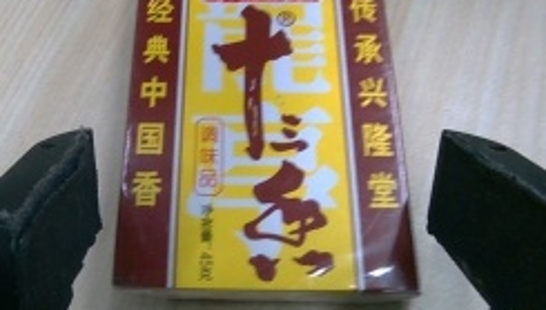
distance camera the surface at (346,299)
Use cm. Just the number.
10.7
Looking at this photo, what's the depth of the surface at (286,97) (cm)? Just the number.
10.5
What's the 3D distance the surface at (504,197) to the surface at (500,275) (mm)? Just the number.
13
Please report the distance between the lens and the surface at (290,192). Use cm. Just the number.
9.9
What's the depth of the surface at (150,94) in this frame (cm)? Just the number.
10.4
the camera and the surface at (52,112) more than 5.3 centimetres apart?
yes
